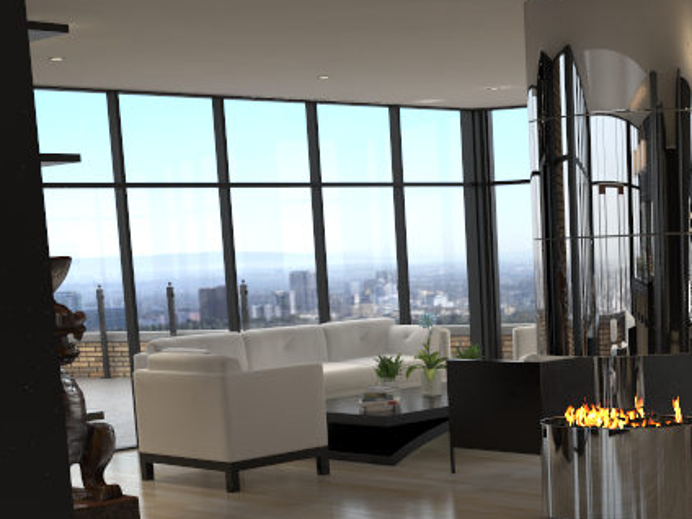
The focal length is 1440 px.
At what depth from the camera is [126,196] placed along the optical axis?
11527 mm

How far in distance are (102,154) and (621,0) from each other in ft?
17.8

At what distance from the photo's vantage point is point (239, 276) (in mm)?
12273

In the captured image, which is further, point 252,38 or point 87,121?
point 87,121

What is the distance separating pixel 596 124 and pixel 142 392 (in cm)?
394

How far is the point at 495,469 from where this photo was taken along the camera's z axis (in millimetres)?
9382

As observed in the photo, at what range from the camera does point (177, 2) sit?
7672mm

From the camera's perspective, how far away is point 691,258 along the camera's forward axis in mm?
7118

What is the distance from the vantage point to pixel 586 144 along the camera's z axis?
717cm

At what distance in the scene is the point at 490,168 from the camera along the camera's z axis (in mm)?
14155

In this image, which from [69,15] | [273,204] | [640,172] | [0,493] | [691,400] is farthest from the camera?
[273,204]

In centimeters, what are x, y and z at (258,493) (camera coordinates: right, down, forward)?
(-55, 145, 897)

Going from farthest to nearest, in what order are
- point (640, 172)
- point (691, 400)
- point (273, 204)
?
point (273, 204)
point (691, 400)
point (640, 172)

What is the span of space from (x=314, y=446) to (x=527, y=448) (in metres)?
1.50

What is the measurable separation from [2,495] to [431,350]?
6.57m

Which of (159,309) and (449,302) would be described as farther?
(449,302)

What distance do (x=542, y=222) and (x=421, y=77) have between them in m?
4.17

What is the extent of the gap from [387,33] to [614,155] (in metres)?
2.30

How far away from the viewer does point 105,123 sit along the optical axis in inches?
453

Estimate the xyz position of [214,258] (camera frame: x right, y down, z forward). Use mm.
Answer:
(-1064, 10, 12117)

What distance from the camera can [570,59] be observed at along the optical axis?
7.21 meters

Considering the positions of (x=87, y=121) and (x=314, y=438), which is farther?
(x=87, y=121)

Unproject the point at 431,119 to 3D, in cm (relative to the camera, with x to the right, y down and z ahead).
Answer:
(81, -128, 1383)
